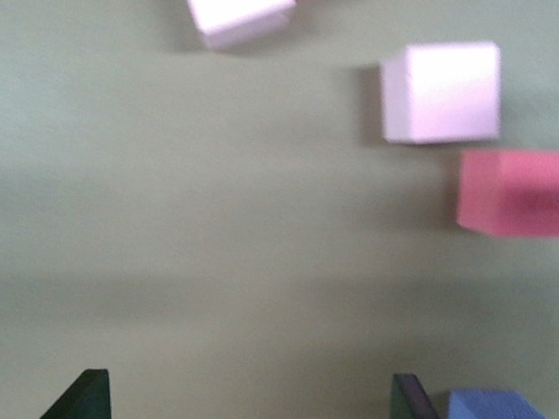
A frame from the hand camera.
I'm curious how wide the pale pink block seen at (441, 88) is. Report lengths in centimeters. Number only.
8.0

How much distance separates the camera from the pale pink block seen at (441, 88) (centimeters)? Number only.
30.9

